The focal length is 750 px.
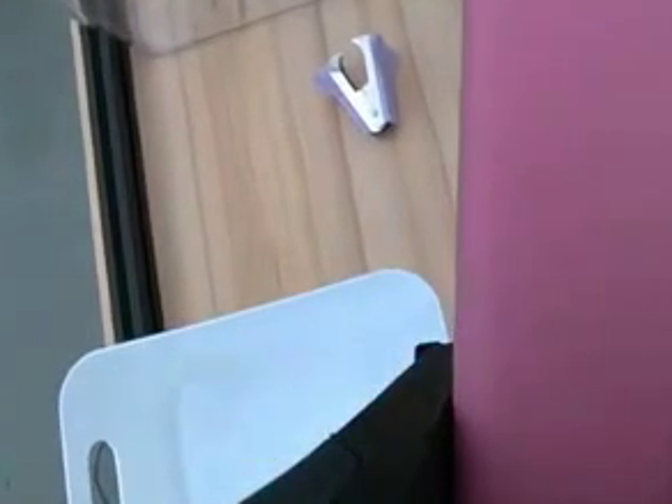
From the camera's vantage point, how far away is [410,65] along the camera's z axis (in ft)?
1.44

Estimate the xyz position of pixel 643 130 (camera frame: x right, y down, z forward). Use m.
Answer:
(0.034, -0.014, 0.078)

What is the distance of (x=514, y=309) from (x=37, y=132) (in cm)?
175.9

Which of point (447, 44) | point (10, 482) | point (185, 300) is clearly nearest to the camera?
point (447, 44)

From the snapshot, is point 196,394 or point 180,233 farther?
point 180,233

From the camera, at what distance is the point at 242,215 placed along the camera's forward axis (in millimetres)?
466

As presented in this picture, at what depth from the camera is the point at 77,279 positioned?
1595 mm

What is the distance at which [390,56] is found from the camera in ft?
1.46

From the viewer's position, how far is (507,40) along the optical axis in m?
0.08

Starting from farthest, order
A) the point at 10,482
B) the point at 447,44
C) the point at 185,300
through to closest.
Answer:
the point at 10,482
the point at 185,300
the point at 447,44

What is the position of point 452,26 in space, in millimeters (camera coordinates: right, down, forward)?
(68, -133, 433)

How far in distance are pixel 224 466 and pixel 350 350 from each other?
97 mm

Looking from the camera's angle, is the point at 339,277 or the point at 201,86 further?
the point at 201,86

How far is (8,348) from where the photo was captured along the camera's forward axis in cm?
163.3

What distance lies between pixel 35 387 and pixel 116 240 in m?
1.22

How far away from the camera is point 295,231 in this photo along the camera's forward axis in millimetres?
450

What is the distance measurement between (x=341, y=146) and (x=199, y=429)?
0.592ft

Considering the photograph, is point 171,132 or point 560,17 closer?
point 560,17

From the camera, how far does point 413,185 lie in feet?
1.39

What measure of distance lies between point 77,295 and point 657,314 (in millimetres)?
1600

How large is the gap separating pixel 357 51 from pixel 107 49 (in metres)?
0.17

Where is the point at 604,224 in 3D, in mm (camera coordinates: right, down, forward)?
(29, -3, 79)

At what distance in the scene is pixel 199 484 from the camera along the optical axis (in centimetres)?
44.0
